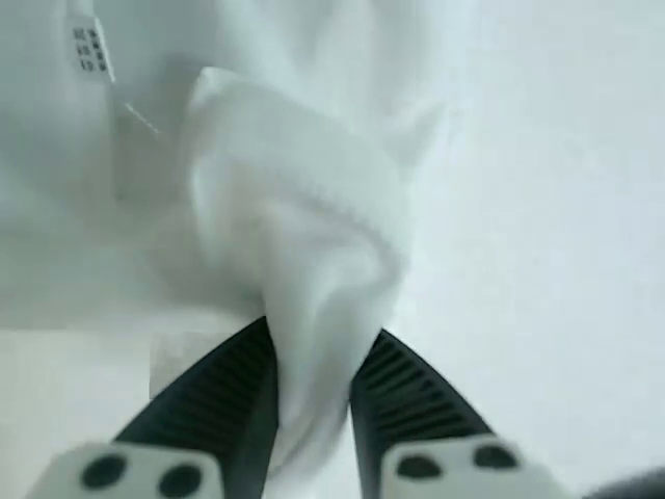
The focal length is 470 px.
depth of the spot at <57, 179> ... 13.6cm
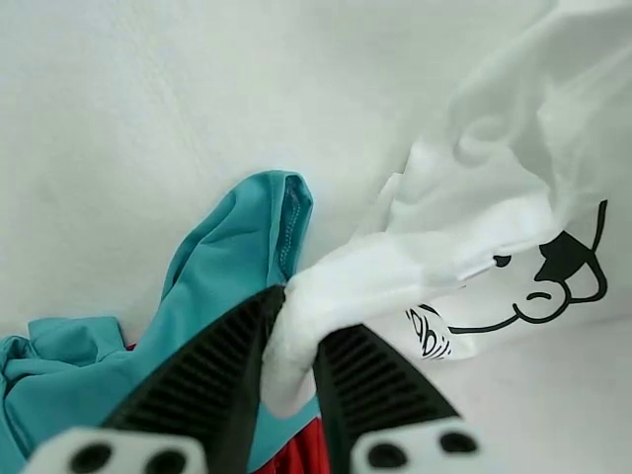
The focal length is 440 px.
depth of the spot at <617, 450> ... 24.5cm
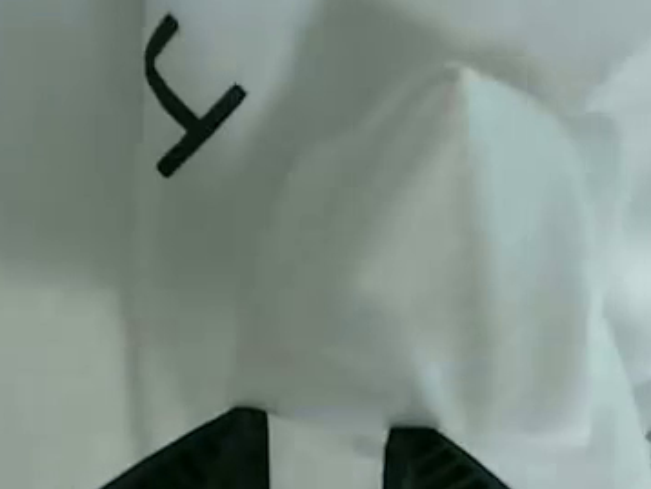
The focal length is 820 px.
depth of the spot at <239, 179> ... 13.3cm
